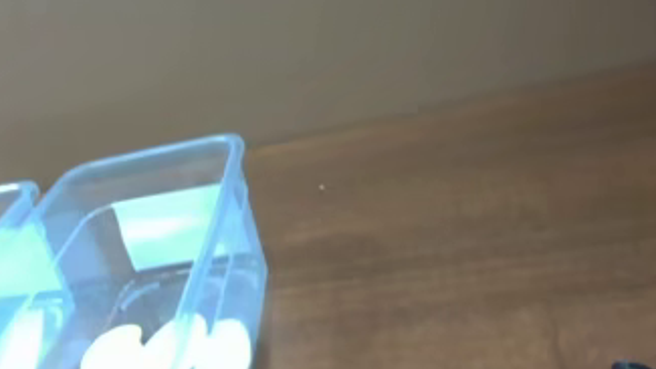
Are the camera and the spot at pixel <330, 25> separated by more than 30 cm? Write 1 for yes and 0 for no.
1

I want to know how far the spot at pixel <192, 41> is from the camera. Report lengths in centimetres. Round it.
The camera is 60 cm from the spot at pixel <192, 41>.

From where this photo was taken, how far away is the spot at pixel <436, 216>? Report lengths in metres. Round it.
Somewhere near 0.47 m.

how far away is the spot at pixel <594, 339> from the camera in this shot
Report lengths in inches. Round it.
Approximately 13 in.

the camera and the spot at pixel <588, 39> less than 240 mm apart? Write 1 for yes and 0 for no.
0

